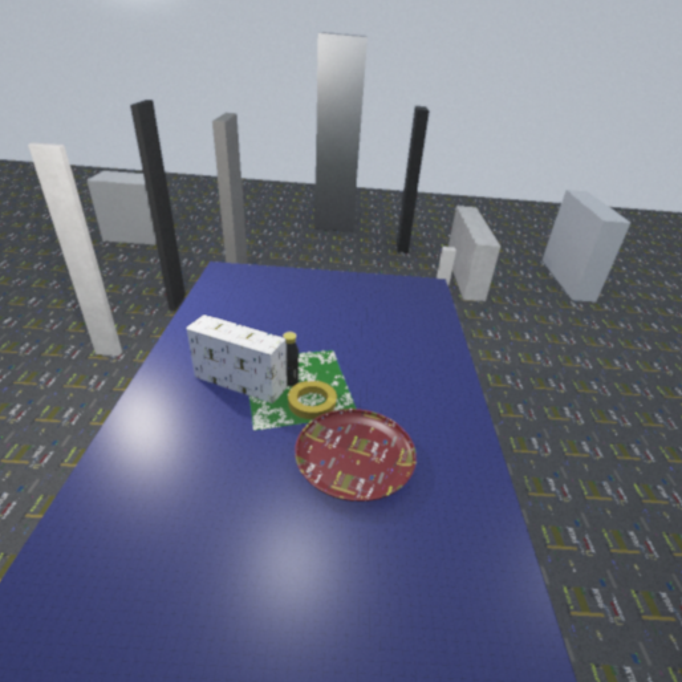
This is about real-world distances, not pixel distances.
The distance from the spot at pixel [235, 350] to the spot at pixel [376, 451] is 397 millimeters.
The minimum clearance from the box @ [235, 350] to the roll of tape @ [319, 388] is 27 millimeters.
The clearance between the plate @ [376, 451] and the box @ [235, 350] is 126 millimeters.
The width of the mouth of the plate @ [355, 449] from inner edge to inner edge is 250 millimeters.
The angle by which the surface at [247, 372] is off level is 90 degrees.
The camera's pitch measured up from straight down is 56 degrees.
